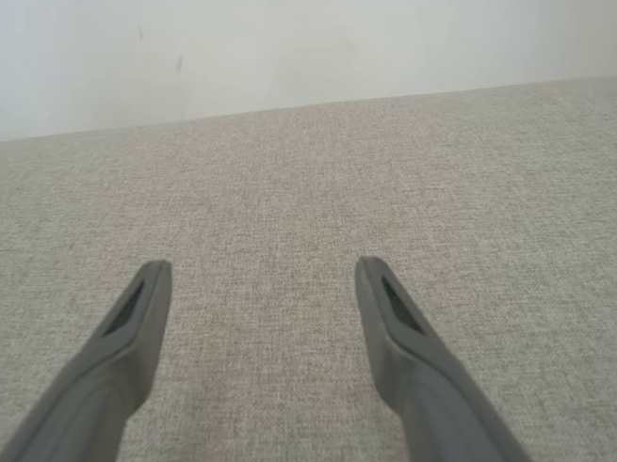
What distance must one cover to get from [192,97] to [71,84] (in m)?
0.135

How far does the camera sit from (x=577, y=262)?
16.2 cm

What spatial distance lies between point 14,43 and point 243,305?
48.7 centimetres

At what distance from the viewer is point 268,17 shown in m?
0.465

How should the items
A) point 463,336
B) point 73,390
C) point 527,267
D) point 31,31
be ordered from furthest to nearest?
point 31,31 → point 527,267 → point 463,336 → point 73,390

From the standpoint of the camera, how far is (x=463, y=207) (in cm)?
19.2

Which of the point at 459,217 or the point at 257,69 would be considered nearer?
the point at 459,217

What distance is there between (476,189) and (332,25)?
1.076 ft

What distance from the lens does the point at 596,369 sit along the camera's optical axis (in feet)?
0.416

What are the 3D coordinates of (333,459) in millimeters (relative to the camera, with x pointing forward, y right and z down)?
(111, 7, 57)

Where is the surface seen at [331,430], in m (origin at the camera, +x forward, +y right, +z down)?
(0.117, 0.006, 0.052)

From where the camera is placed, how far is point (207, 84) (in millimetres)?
500

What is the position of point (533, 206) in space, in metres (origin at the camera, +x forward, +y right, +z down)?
(0.189, 0.090, -0.009)

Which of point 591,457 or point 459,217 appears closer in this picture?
point 591,457

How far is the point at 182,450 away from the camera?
0.379 ft

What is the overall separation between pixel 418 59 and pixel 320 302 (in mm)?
401

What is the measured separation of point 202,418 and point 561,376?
0.099 meters

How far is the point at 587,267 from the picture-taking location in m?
0.159

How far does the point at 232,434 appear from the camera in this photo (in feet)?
0.387

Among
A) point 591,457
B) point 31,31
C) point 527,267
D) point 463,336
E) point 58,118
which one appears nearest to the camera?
point 591,457

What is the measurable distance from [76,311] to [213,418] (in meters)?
0.071

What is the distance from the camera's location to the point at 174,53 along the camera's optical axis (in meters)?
0.483

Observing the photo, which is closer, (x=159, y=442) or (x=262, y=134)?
(x=159, y=442)
